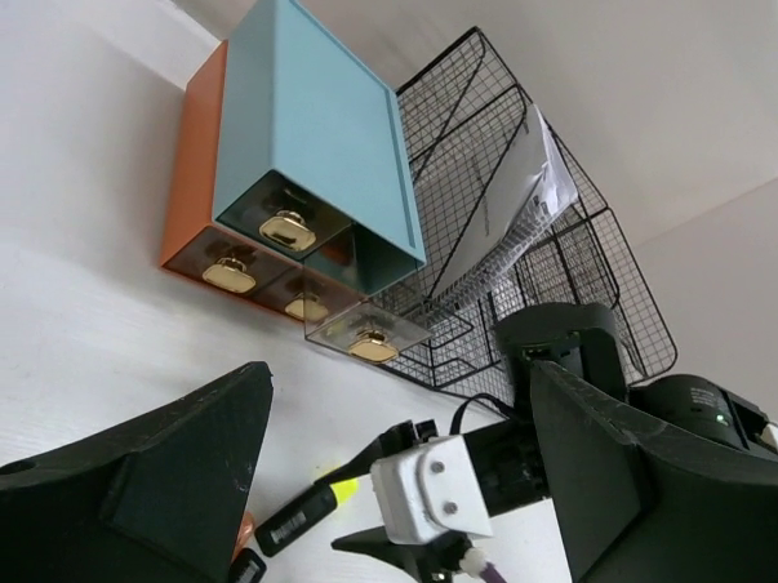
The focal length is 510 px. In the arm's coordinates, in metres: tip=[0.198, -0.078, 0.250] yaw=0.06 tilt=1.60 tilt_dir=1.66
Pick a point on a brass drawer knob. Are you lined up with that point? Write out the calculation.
Brass drawer knob: pixel (227, 274)
Spot straight below the gripper: (56, 545)
Error right in the picture ≈ 0.022 m
Error up in the picture ≈ 0.197 m
Picture right, in the arm's axes = (cos(yaw), sin(yaw)) = (cos(0.06), sin(0.06)) = (0.998, 0.060)
Picture up, in the arm's axes = (-sin(yaw), cos(yaw)) = (-0.060, 0.998)
Move = error right × picture right + error up × picture up = 0.022 × (0.998, 0.060) + 0.197 × (-0.060, 0.998) = (0.010, 0.198) m
Target = tip + move = (0.198, -0.078) + (0.010, 0.198) = (0.208, 0.120) m
Length of the move = √(0.010² + 0.198²) = 0.198 m
Lined up (within 0.02 m)? 0.198 ≥ 0.02, so no
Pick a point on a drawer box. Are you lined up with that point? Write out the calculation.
Drawer box: pixel (314, 168)
Spot straight below the gripper: (56, 545)
Error right in the picture ≈ 0.015 m
Error up in the picture ≈ 0.231 m
Picture right, in the arm's axes = (cos(yaw), sin(yaw)) = (cos(0.06), sin(0.06)) = (0.998, 0.060)
Picture up, in the arm's axes = (-sin(yaw), cos(yaw)) = (-0.060, 0.998)
Move = error right × picture right + error up × picture up = 0.015 × (0.998, 0.060) + 0.231 × (-0.060, 0.998) = (0.001, 0.231) m
Target = tip + move = (0.198, -0.078) + (0.001, 0.231) = (0.199, 0.153) m
Length of the move = √(0.001² + 0.231²) = 0.231 m
Lined up (within 0.02 m)? 0.231 ≥ 0.02, so no
